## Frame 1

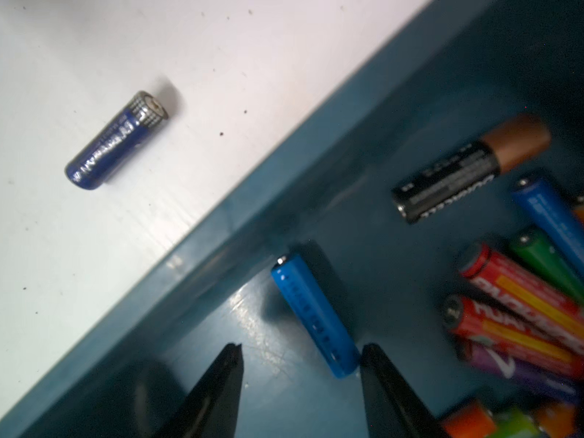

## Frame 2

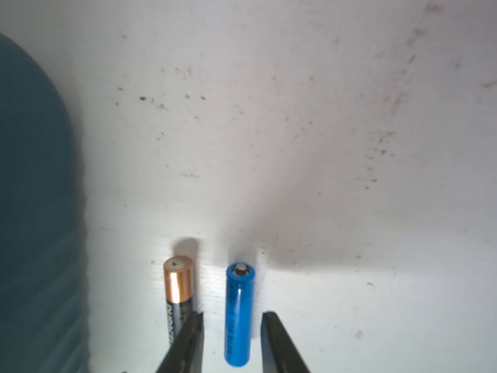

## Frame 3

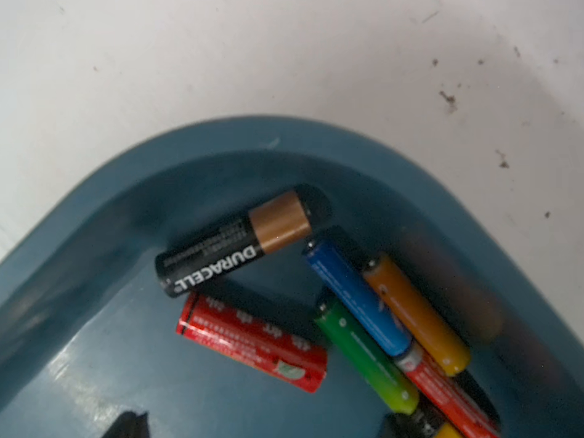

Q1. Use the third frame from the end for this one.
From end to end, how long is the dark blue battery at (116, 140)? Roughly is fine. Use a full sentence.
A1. Based on the photo, the length of the dark blue battery at (116, 140) is estimated at 5 cm.

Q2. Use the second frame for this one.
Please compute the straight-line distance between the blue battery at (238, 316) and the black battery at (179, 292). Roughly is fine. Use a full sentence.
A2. Measured point to point, the blue battery at (238, 316) and the black battery at (179, 292) are 3 cm apart.

